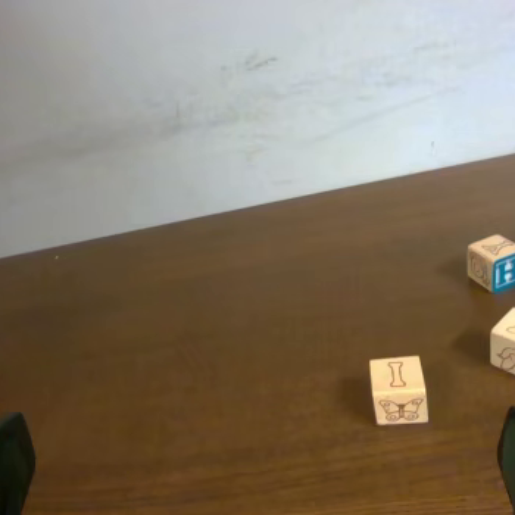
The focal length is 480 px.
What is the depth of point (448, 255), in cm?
43.2
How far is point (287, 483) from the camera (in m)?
0.274
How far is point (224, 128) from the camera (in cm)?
58.1
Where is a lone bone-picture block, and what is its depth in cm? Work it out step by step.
Pixel: (399, 390)
Edge pixels: (396, 358), (402, 424)
Span in the image = sqrt((402 - 396)^2 + (424 - 358)^2) = 66 px
True span: about 3.9 cm
Depth = focal length * true span / span in the image = 480 * 3.9 / 66 = 28.4 cm
